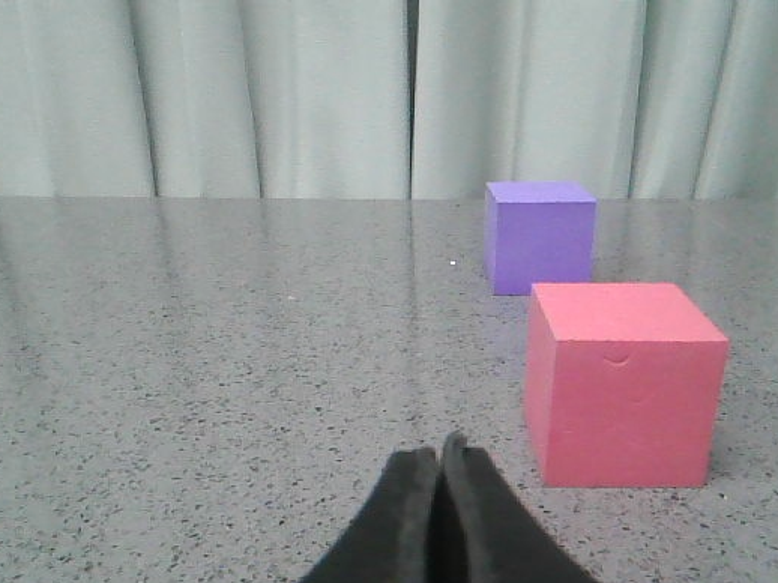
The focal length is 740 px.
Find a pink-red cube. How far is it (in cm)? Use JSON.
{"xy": [627, 359], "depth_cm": 25.6}
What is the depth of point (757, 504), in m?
0.270
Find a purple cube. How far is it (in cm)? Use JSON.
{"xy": [541, 224], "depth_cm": 44.7}
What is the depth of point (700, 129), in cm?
69.3
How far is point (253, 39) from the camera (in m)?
0.640
